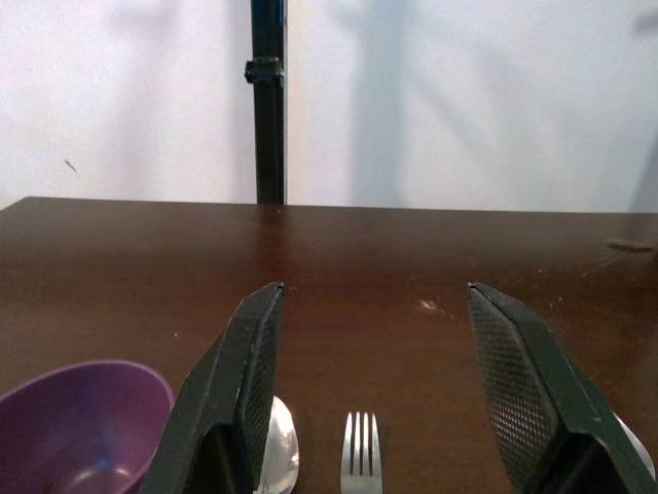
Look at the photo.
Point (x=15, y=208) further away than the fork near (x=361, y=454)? yes
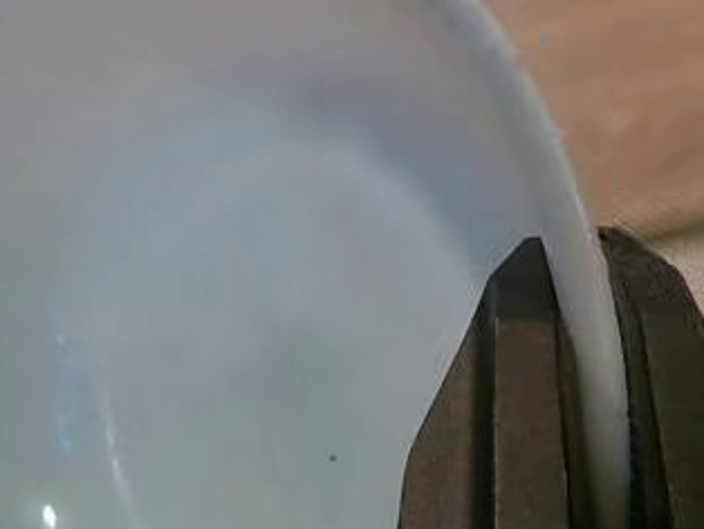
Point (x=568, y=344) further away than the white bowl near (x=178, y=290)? no
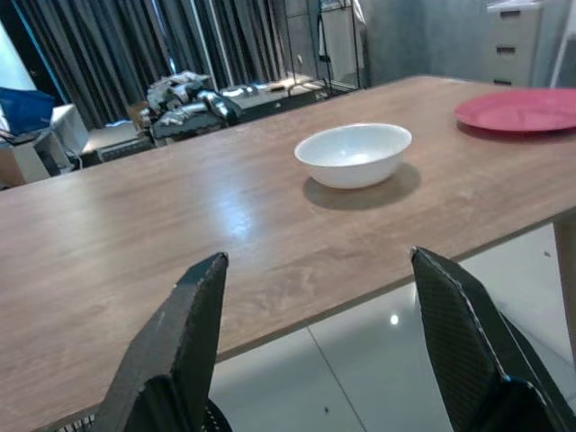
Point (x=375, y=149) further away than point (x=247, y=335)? yes
